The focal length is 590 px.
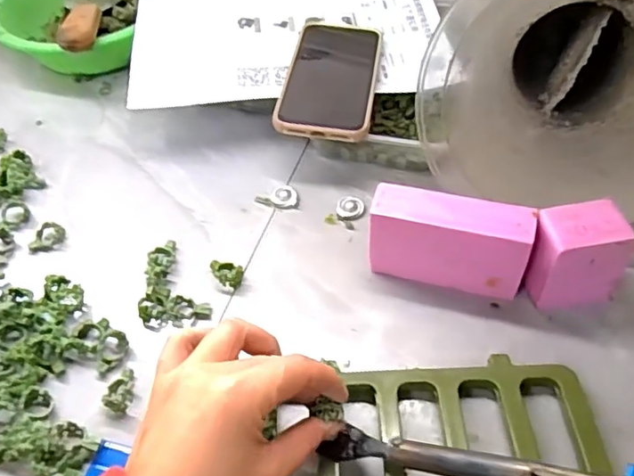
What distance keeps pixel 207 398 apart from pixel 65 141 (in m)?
0.392

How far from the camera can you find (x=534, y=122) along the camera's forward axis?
49.5cm

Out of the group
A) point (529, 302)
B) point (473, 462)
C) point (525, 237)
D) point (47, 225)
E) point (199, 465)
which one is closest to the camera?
point (199, 465)

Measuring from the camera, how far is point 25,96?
0.610 meters

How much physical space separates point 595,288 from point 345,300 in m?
0.176

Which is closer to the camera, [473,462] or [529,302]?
[473,462]

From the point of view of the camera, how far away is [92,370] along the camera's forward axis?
1.348 feet

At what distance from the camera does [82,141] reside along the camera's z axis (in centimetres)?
56.9

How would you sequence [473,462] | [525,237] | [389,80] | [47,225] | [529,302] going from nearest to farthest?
[473,462] < [525,237] < [529,302] < [47,225] < [389,80]

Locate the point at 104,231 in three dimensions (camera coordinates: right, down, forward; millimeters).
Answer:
(-180, -6, 494)

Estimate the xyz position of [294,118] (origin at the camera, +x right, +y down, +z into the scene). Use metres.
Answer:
(-0.019, -0.097, 0.476)

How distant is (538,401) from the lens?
1.239 feet

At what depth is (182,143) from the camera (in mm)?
564

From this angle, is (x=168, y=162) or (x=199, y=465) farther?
(x=168, y=162)

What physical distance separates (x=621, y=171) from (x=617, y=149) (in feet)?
0.071

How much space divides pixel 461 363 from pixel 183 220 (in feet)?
0.832

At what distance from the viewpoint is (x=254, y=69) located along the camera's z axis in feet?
1.746

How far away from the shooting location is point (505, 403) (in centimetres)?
36.5

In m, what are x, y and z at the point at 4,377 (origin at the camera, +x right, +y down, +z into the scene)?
(-0.214, 0.096, 0.401)

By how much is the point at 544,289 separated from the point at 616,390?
3.03 inches

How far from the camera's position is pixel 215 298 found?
0.444 m

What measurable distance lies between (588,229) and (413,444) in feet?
0.592

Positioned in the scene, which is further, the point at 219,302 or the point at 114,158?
the point at 114,158
